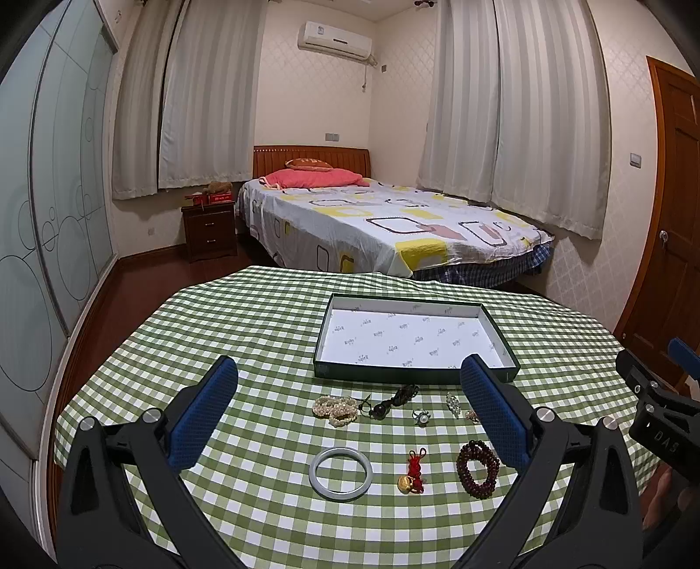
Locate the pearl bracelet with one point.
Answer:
(336, 408)

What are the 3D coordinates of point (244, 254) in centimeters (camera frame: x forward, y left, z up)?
(224.3, 92.4, 24.9)

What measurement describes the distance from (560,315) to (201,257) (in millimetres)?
2390

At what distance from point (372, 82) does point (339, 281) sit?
10.051 ft

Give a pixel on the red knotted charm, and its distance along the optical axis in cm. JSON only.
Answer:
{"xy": [414, 475], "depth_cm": 23.6}

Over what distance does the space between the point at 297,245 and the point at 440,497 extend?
1.23m

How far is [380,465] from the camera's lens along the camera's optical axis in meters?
0.26

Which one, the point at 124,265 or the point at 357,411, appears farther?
the point at 124,265

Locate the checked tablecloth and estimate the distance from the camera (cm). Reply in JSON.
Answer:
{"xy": [245, 324], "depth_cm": 49.7}

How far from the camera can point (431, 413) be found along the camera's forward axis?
1.078 feet

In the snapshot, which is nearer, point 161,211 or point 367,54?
point 161,211

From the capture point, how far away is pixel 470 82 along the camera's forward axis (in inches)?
61.62

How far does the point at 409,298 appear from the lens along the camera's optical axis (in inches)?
21.98

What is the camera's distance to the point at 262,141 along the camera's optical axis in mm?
2295

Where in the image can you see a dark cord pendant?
(392, 401)

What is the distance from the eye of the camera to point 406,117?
7.748 feet

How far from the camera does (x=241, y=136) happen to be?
2.05 meters

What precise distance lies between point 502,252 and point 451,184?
1152 mm

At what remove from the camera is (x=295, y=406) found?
0.33m

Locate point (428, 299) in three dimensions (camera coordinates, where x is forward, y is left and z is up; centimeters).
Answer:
(55.7, -16.8, -3.6)

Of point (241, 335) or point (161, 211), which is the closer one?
point (241, 335)

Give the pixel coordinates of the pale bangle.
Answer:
[341,474]
